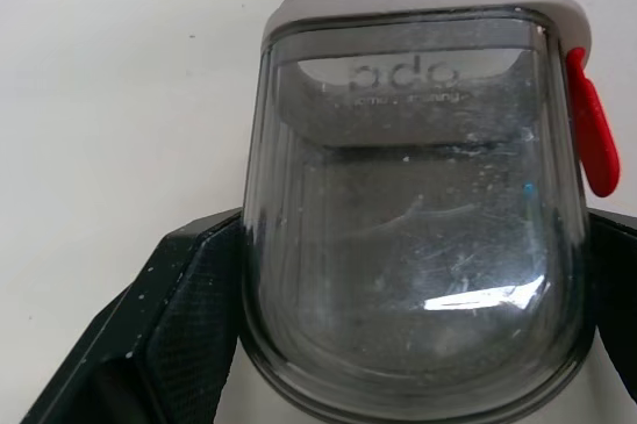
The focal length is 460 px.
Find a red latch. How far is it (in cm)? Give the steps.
Location: (598, 151)
Edges: (567, 58), (611, 193)
Size in pixels = sqrt((611 - 567)^2 + (193 - 58)^2) = 142 px
Real size ≈ 3.0 cm
Depth = focal length * real size / size in pixels = 460 * 3.0 / 142 = 9.7 cm
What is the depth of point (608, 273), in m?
0.08
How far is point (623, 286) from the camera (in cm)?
7.7
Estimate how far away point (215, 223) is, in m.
0.08
